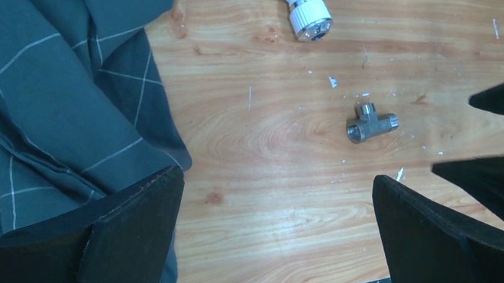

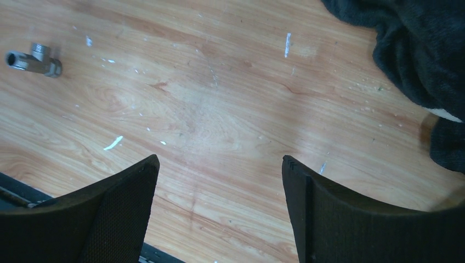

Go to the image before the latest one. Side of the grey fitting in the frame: right.
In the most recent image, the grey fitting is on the left.
